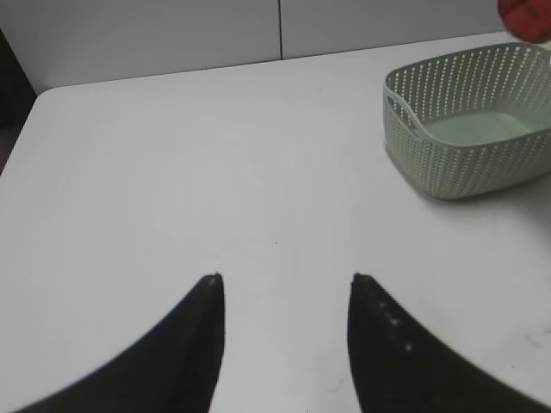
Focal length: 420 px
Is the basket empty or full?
The part of the basket in view looks empty.

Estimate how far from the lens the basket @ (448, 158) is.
Roughly 38.5 cm

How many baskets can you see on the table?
There is one basket.

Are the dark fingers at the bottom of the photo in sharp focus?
No, they look soft and blurry.

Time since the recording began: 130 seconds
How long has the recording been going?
130 seconds

